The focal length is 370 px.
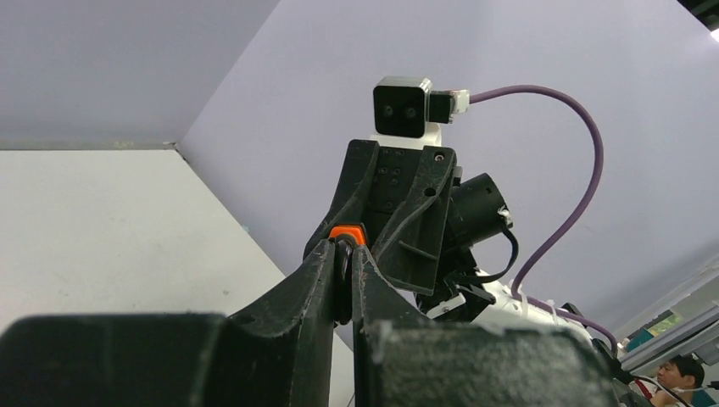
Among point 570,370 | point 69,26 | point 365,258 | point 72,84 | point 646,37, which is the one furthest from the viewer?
point 646,37

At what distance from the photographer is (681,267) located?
704 millimetres

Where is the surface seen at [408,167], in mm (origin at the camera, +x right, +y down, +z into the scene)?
(37, -29, 264)

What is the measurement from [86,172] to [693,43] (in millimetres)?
1115

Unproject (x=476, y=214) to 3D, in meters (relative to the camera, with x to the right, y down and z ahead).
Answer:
(0.102, 0.005, 0.315)

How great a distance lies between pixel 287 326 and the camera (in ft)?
0.215

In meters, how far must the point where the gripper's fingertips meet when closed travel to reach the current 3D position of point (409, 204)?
0.082

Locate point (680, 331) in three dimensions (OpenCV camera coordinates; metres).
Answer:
(0.566, 0.217, 0.636)

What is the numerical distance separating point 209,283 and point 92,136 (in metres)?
0.390

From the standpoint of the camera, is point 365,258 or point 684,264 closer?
point 365,258

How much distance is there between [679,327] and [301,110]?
0.853 meters

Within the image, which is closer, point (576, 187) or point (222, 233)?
point (576, 187)

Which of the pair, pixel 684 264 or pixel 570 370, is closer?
pixel 570 370

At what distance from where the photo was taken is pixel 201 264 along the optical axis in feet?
2.292

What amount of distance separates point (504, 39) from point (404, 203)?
0.654 meters

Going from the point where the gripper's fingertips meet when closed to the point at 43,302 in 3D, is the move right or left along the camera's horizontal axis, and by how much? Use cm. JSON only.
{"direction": "left", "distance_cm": 39.7}

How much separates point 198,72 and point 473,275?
74.4 cm

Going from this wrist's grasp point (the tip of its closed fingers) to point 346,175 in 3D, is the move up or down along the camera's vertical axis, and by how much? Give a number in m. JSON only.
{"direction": "up", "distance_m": 0.039}

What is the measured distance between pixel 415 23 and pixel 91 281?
0.741 meters

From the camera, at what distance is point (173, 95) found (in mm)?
810

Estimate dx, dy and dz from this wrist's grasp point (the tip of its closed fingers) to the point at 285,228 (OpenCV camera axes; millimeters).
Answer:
(-173, 34, 760)

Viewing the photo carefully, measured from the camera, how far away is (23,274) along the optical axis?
47.0cm

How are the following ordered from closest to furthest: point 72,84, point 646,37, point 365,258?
point 365,258 → point 72,84 → point 646,37

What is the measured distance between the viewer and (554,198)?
74.3 cm

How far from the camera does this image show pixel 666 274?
2.339 feet

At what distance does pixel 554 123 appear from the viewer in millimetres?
722

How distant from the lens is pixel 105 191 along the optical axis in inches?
26.11
